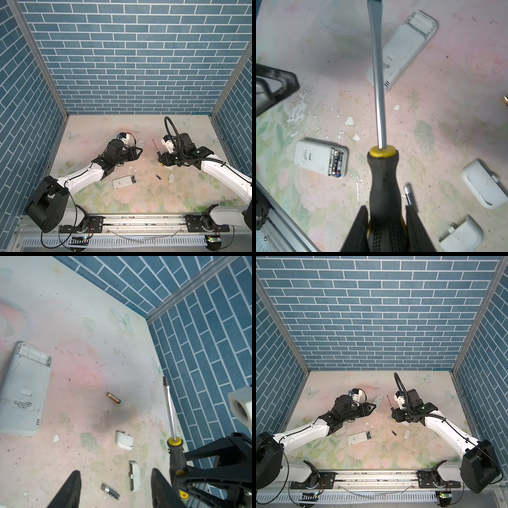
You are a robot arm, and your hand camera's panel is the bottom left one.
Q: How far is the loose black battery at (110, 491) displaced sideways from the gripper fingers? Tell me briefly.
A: Something like 0.004 meters left.
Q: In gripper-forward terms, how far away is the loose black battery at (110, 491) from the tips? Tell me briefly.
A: About 0.099 meters.
